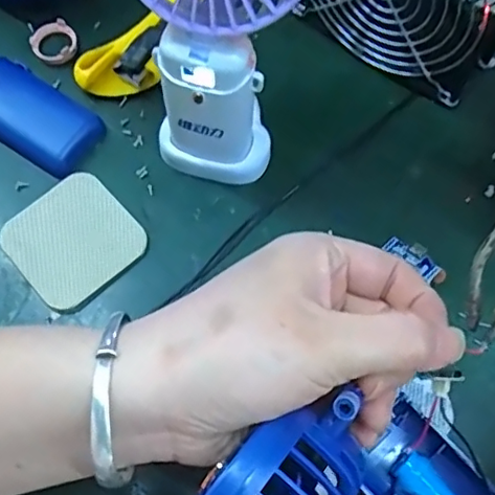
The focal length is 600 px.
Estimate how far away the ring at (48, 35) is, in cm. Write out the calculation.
Opposite edges: (35, 55), (74, 31)
Actual size ≈ 2.9 cm
Apparent size = sqrt((74 - 35)^2 + (55 - 31)^2) = 46 px
Distance = focal length * actual size / apparent size = 600 * 2.9 / 46 = 37.8 cm
